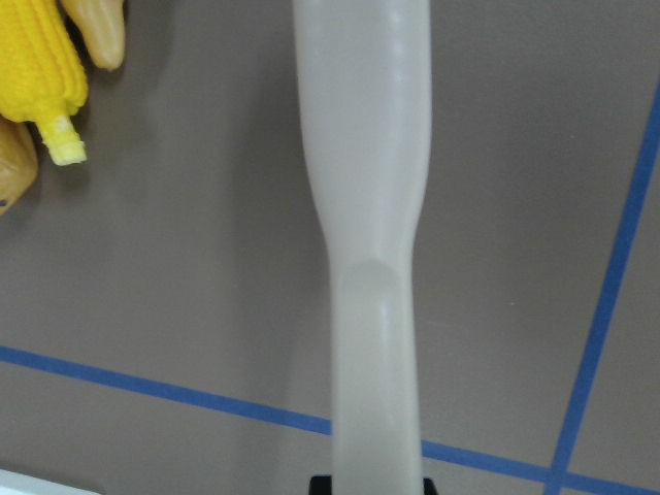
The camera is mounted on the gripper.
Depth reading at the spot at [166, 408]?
303 mm.
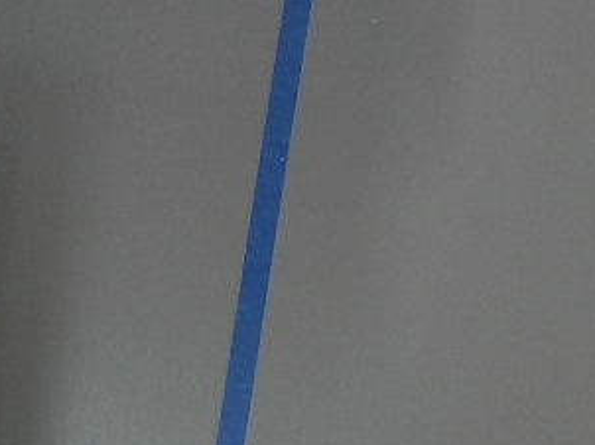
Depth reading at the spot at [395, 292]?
337 mm.
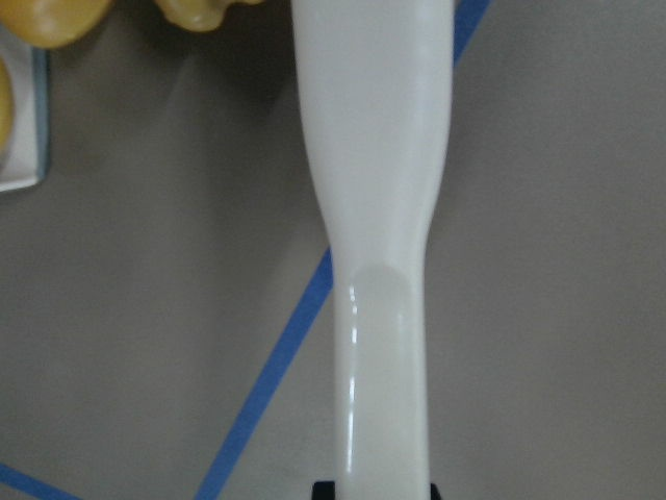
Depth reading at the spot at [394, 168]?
114 mm.
